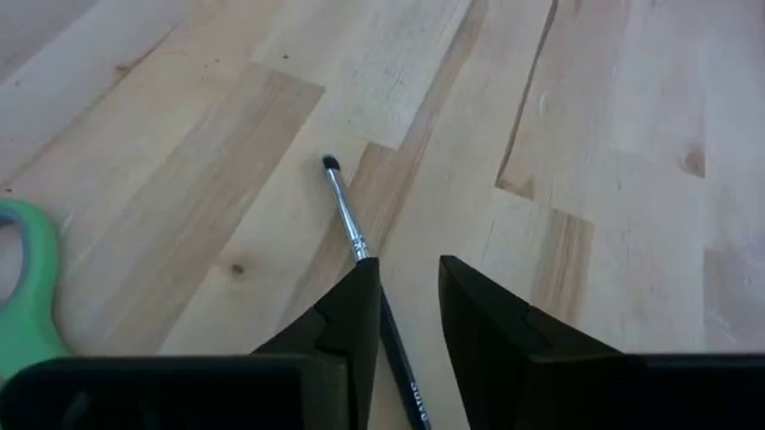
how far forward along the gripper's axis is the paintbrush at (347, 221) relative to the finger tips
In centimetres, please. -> 4.4 cm.
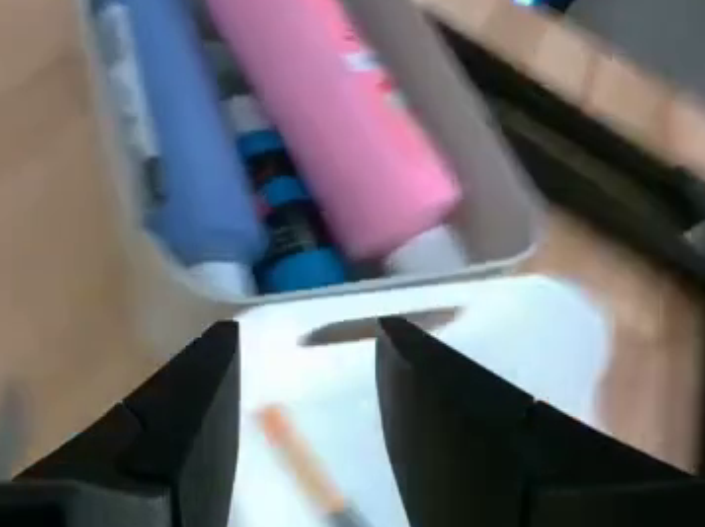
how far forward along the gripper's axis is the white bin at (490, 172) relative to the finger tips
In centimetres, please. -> 13.7 cm.
